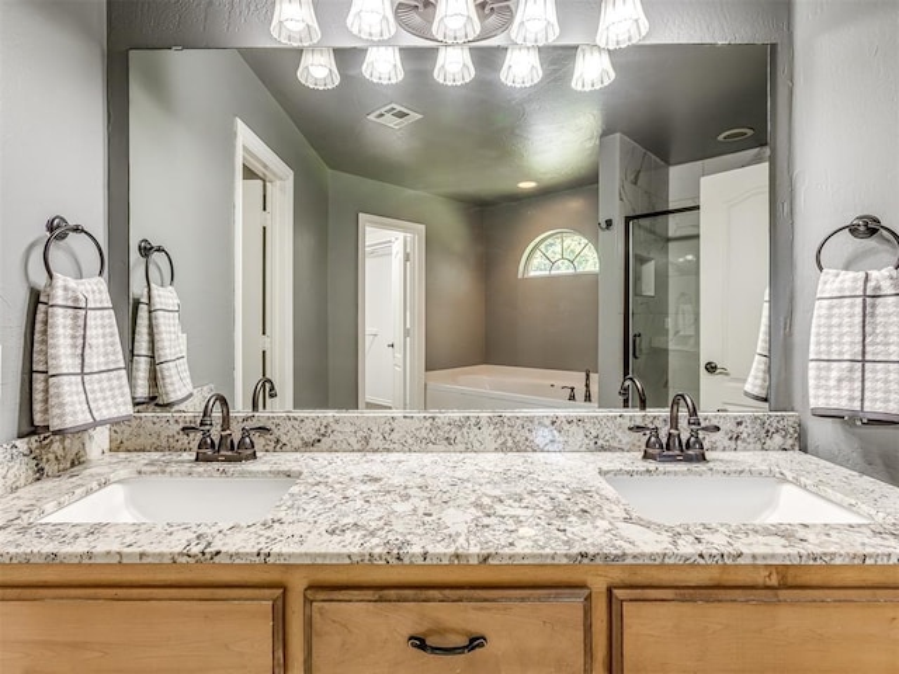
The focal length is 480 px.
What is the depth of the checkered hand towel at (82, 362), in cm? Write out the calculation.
Edges: (62, 274), (68, 432)
Actual size ~ 38.8 cm
Size in pixels = sqrt((68 - 62)**2 + (432 - 274)**2) = 158 px
Distance from the camera = focal length * actual size / size in pixels = 480 * 38.8 / 158 = 117.9 cm
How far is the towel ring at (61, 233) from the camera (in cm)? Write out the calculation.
Edges: (51, 216), (51, 278)
Actual size ~ 15.8 cm
Size in pixels = 278 - 216 = 62 px
Distance from the camera = focal length * actual size / size in pixels = 480 * 15.8 / 62 = 122.3 cm
